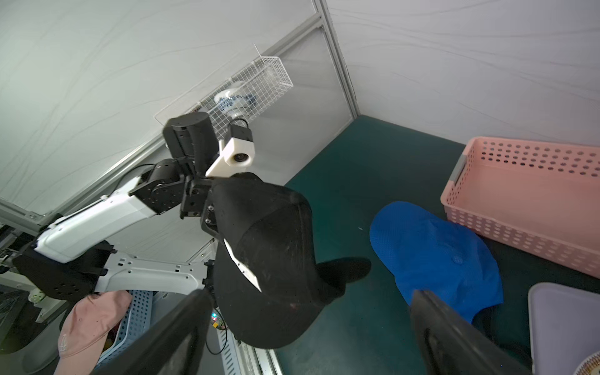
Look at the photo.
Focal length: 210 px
range to the blue cap near [435, 259] from gripper tips: 39.3 cm
